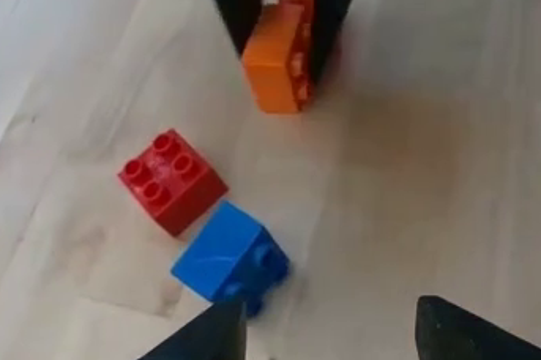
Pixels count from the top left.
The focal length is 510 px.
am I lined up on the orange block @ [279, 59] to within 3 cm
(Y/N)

N

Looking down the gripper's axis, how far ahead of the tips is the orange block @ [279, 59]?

4.5 in

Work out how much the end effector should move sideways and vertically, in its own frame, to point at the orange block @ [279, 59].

left: 0.5 in; up: 2.1 in

